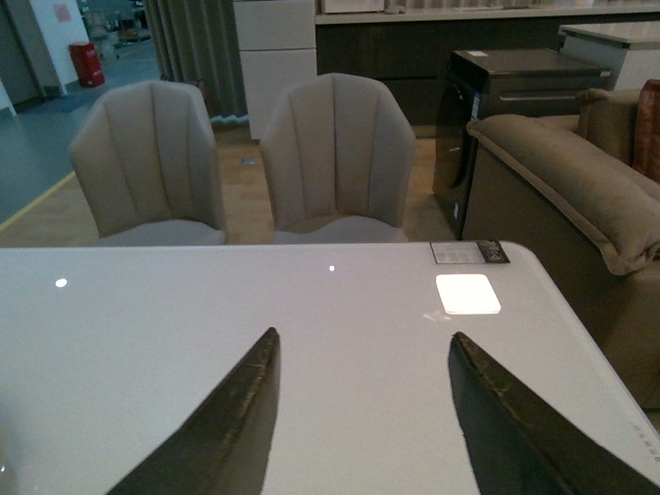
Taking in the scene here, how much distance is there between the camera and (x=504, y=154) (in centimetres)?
146.7

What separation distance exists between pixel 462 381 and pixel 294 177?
1154 millimetres

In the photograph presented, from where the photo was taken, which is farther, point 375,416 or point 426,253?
point 426,253

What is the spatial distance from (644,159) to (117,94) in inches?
64.98

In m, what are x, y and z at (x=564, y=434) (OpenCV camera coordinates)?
(0.039, 0.030, 0.067)

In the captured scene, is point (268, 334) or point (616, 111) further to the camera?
point (616, 111)

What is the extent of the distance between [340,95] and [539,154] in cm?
65.9

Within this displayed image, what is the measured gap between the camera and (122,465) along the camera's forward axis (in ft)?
1.462

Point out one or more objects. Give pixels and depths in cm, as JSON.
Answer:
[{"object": "sofa", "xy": [576, 186], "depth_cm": 110.3}]

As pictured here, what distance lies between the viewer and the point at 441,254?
2.646ft

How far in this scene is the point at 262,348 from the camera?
0.090m

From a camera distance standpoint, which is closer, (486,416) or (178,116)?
(486,416)

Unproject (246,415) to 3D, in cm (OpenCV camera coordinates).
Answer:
(-1.4, 2.8, 7.1)

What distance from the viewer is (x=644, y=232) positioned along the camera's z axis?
918mm

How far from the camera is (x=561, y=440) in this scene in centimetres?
6.5

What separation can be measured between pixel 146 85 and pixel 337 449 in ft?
3.760

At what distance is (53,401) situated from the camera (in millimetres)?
521

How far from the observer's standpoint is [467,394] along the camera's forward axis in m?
0.087
